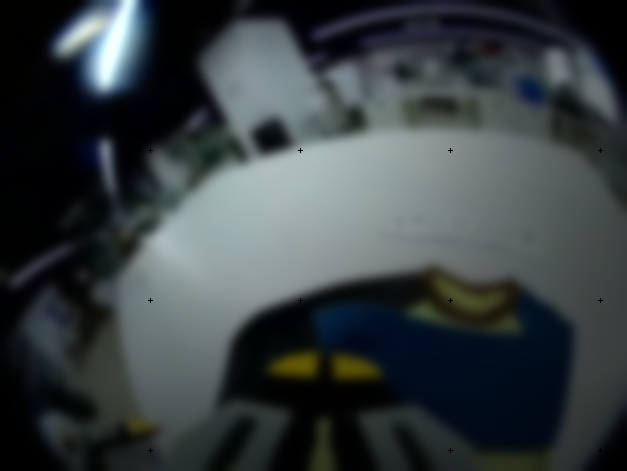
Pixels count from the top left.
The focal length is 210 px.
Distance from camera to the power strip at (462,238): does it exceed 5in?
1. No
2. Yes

2

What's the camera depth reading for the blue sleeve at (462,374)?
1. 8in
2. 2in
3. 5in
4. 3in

3

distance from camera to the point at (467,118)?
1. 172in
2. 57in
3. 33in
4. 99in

4

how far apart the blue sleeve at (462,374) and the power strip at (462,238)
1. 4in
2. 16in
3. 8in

3

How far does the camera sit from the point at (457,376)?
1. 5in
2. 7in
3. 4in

1

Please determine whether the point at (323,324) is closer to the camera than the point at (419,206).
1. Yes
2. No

1

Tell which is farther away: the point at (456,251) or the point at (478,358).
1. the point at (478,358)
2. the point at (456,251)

2

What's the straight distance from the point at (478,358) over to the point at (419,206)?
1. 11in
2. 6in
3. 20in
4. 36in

1

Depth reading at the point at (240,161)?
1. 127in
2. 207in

1

